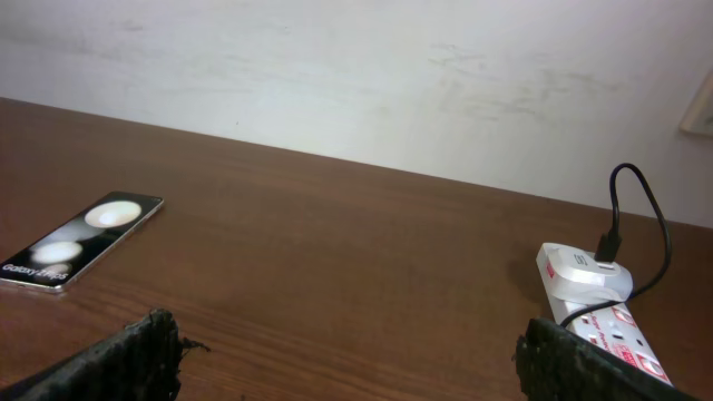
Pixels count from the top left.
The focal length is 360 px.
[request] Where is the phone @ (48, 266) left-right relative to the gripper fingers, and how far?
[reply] Left 28.7 centimetres.
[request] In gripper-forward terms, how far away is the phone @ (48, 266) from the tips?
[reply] 20.5 centimetres.
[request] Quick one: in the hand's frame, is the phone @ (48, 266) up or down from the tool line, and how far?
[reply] Down 12.6 centimetres.
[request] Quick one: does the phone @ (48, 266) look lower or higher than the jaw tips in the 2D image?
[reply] Higher.
